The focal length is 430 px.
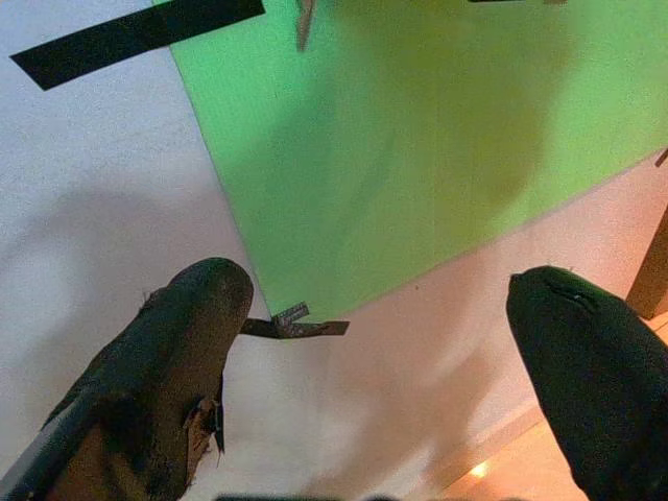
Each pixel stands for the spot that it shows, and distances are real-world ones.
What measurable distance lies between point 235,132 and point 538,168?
0.944ft

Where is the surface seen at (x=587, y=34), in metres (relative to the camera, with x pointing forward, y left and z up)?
(0.337, -0.198, 0.170)

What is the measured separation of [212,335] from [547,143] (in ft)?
1.27

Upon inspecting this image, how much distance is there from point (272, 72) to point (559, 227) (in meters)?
0.37

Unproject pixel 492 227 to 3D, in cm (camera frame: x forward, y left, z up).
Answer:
(40.9, -14.8, 2.2)

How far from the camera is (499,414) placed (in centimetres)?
70.3

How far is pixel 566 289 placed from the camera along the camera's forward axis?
8.2 centimetres

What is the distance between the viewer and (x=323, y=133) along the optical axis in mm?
273

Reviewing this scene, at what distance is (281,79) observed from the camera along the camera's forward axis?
24.3 centimetres

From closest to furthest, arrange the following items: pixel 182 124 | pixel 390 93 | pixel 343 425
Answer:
1. pixel 182 124
2. pixel 390 93
3. pixel 343 425

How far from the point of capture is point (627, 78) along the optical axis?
0.39m

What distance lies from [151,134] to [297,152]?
0.09 meters

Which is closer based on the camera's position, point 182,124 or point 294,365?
point 182,124

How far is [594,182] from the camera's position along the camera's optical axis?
0.46 m

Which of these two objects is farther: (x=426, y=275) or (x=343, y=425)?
(x=343, y=425)

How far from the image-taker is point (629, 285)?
0.71m

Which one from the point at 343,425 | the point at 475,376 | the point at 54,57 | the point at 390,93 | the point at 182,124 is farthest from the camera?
the point at 475,376

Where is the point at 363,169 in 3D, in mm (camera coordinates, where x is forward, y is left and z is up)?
(302, -18, 56)

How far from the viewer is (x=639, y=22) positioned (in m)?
0.36

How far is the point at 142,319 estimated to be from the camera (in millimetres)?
73

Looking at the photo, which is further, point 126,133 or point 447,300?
point 447,300

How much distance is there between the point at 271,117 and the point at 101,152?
0.09 m

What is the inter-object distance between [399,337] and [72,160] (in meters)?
0.32
